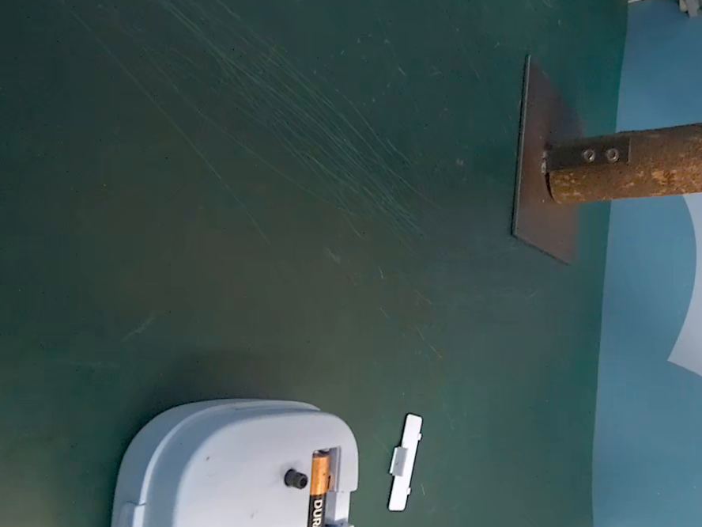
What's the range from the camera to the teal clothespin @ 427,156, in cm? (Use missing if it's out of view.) missing
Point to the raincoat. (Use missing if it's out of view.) missing
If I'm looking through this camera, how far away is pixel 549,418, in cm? 49.2 cm
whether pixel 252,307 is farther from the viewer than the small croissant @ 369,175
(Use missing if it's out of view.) missing
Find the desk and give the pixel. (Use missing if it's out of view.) 69,159
